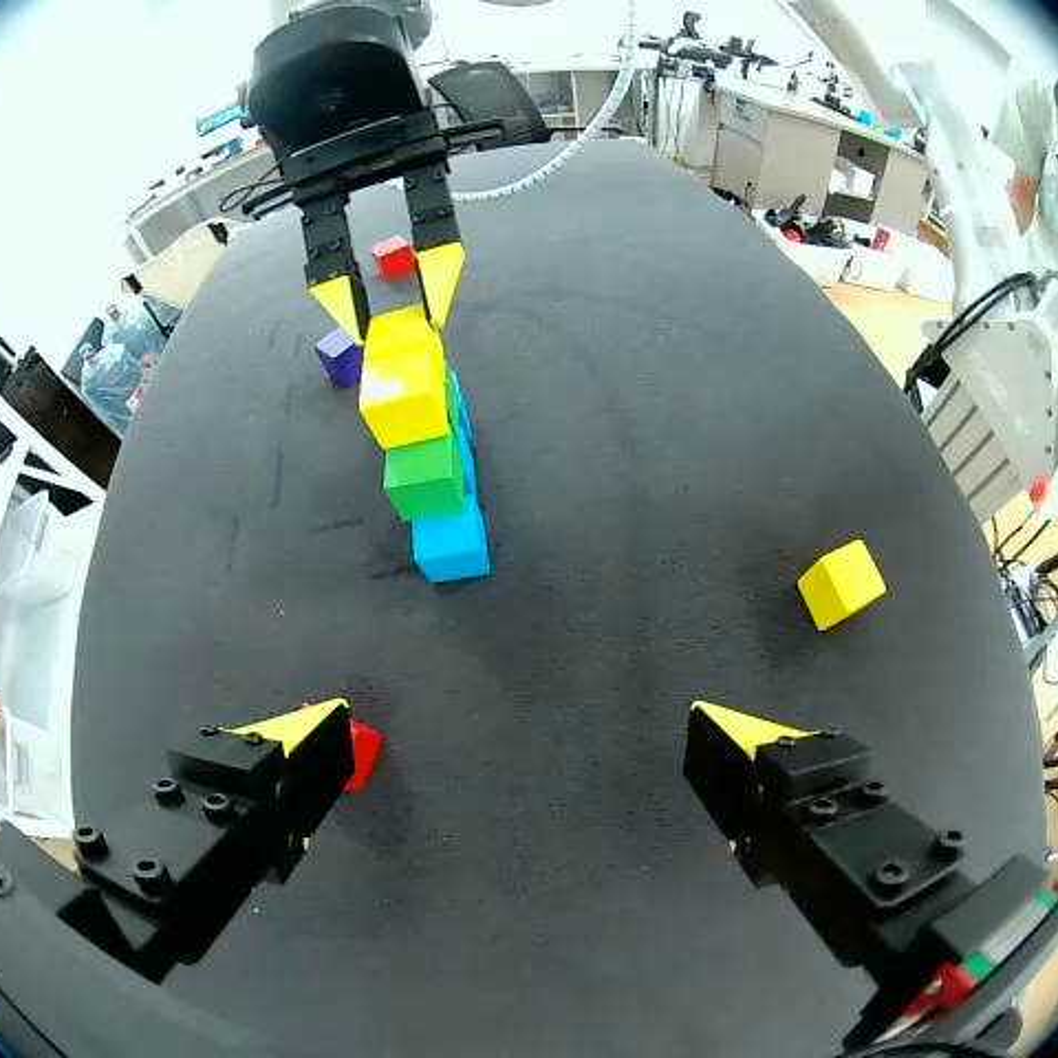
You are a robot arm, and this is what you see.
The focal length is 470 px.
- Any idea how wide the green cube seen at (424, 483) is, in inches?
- Approximately 1.3 in.
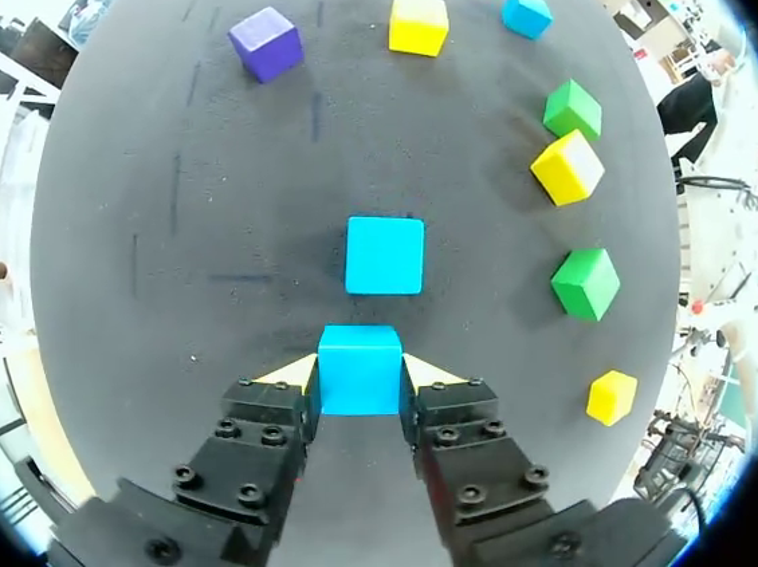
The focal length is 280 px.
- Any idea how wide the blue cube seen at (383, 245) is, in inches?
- Approximately 1.2 in.
